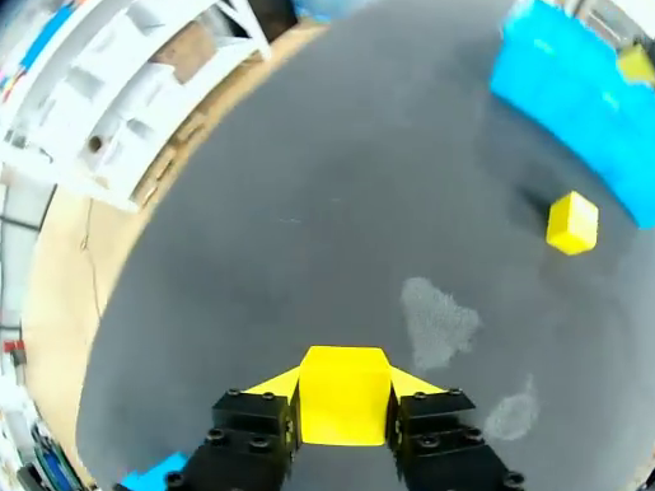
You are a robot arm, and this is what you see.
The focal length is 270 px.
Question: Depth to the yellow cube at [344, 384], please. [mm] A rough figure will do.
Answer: 88

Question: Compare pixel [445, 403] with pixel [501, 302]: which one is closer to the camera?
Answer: pixel [445, 403]

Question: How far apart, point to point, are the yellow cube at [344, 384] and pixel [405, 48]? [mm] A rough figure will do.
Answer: 289

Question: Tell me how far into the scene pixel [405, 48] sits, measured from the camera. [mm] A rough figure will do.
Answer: 210

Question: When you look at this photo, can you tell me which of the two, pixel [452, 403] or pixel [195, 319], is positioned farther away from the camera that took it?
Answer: pixel [195, 319]

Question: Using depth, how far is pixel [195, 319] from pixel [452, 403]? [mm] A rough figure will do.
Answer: 193

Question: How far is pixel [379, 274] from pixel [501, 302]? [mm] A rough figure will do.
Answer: 90

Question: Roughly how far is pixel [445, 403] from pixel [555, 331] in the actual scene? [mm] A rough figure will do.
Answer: 150

